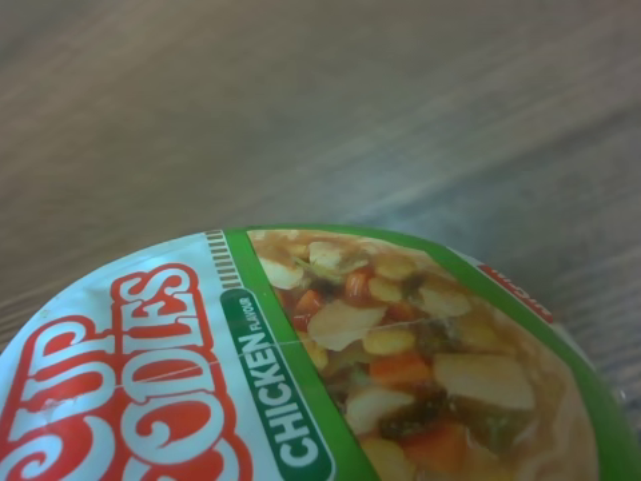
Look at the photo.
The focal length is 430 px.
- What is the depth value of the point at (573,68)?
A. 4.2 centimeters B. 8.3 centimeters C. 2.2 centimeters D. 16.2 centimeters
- D. 16.2 centimeters
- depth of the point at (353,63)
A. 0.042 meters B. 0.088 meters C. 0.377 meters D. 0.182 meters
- D. 0.182 meters
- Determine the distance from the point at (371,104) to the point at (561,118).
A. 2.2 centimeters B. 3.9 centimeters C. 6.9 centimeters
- C. 6.9 centimeters
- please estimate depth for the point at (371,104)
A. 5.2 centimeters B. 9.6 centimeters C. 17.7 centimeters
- C. 17.7 centimeters
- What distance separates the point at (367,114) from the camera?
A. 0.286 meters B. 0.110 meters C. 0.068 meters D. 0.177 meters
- D. 0.177 meters
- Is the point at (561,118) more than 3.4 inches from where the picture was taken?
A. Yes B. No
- A. Yes
